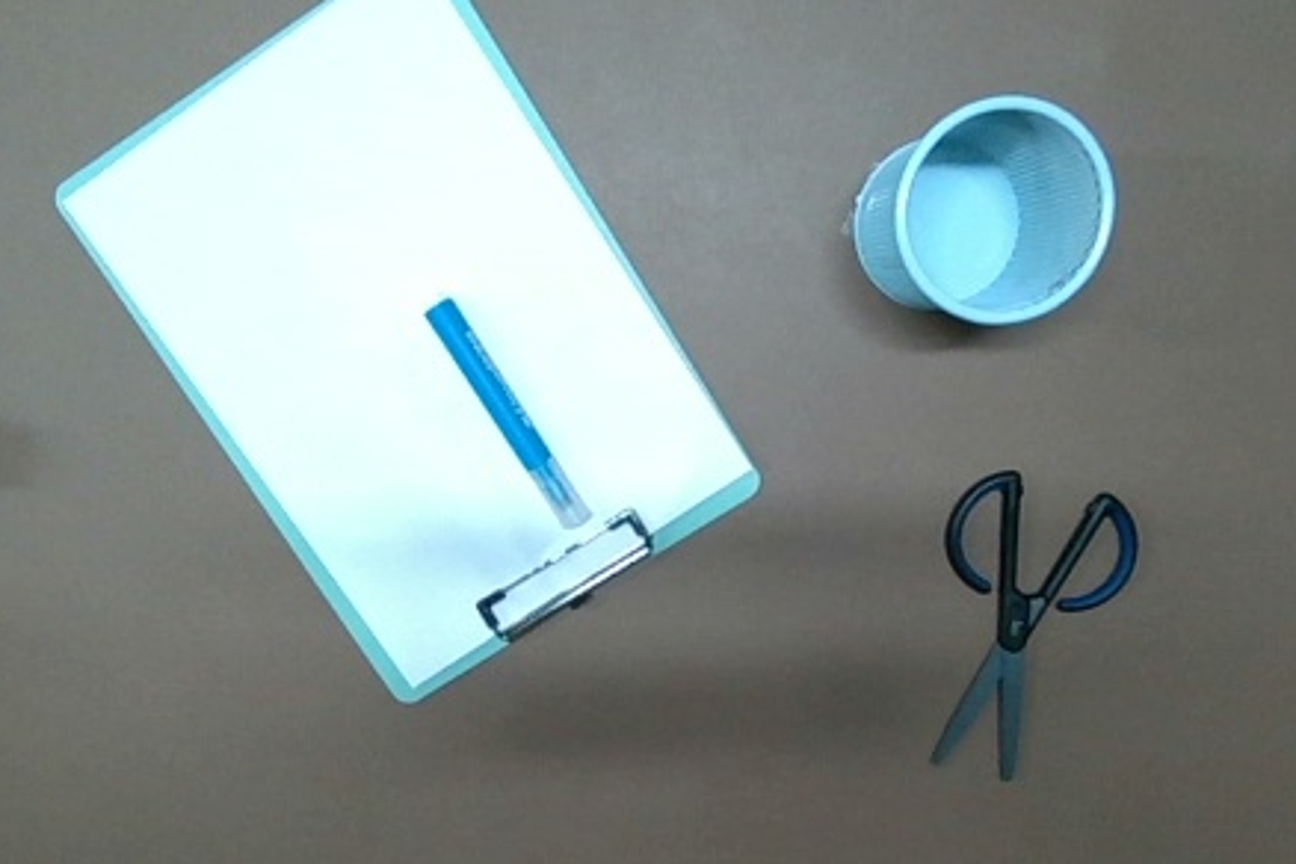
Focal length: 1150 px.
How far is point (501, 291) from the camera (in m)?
0.565
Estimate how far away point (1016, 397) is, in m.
0.575
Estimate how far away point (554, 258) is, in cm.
56.2
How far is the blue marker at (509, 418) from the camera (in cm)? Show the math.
Actual span ≈ 12.8 cm
Edges: (438, 307), (579, 526)
Span in pixels = sqrt((579 - 438)^2 + (526 - 307)^2) = 260 px
Distance = focal length * actual span / span in pixels = 1150 * 12.8 / 260 = 56.6 cm
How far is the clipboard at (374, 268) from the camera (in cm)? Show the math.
Actual span ≈ 31.0 cm
Edges: (237, 62), (591, 594)
Span in pixels = sqrt((591 - 237)^2 + (594 - 62)^2) = 639 px
Distance = focal length * actual span / span in pixels = 1150 * 31.0 / 639 = 55.8 cm
